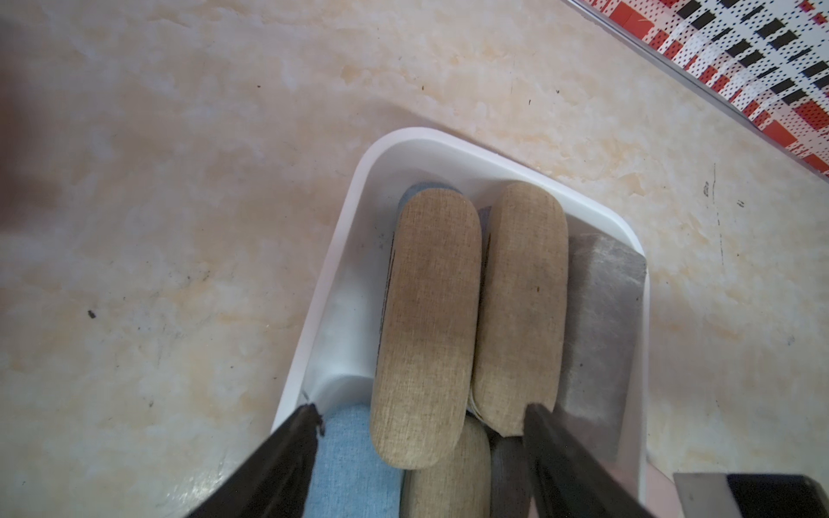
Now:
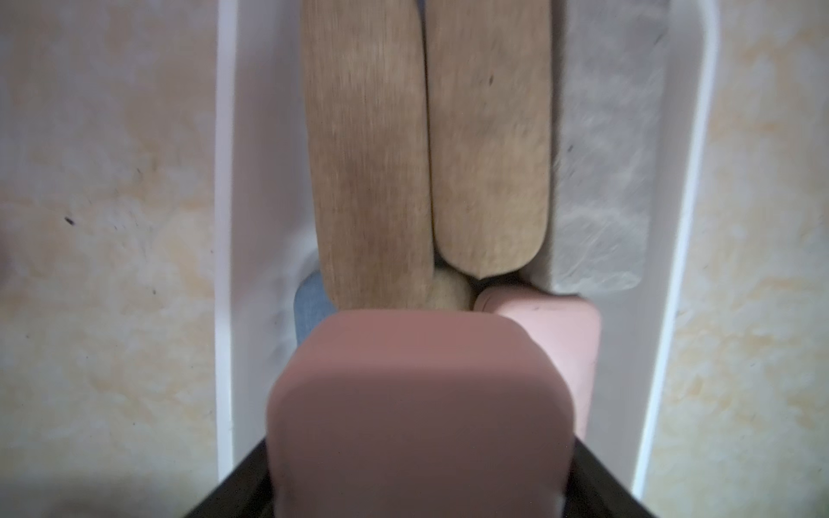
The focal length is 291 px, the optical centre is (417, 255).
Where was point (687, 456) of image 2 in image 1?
out of view
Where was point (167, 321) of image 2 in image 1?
[150, 444]
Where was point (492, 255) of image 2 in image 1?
[520, 419]
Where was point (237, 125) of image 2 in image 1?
[336, 277]
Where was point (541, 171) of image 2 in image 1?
[559, 355]
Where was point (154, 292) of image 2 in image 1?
[151, 405]
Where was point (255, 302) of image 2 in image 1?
hidden
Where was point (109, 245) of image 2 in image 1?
[124, 345]
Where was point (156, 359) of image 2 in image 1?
[114, 494]
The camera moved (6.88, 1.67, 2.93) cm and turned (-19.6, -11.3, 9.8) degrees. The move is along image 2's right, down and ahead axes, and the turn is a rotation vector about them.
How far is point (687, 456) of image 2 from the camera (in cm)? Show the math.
Match in image 1: out of view, so can't triangulate
Depth by eye ≈ 27.8 cm
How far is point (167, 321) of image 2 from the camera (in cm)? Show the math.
Match in image 1: (150, 444)
Lens distortion: small, but non-square pixels can throw off triangulation
Depth by eye ≈ 20.4 cm
